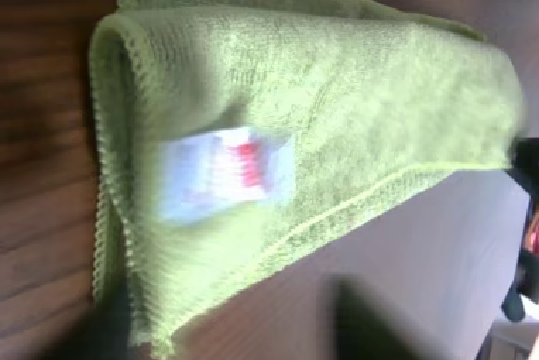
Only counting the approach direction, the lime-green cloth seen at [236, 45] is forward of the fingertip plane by 5.6 centimetres.
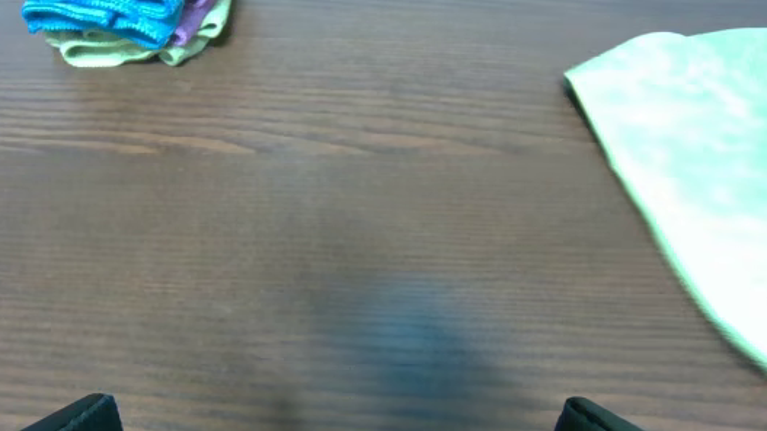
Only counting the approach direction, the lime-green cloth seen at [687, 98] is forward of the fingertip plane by 29.3 centimetres.
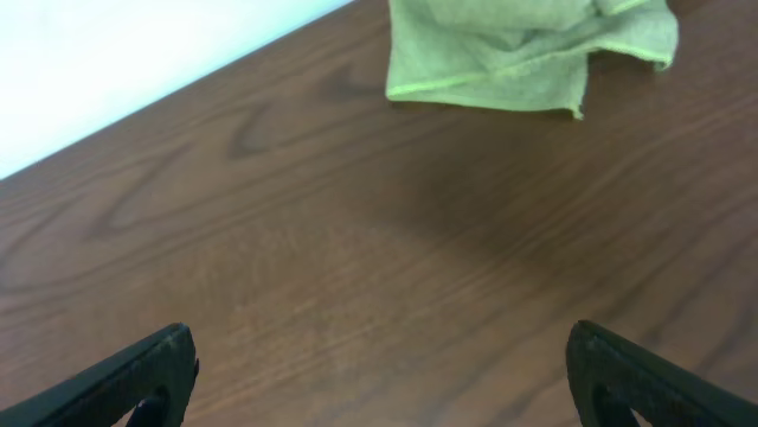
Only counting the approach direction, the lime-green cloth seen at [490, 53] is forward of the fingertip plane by 20.9 centimetres.
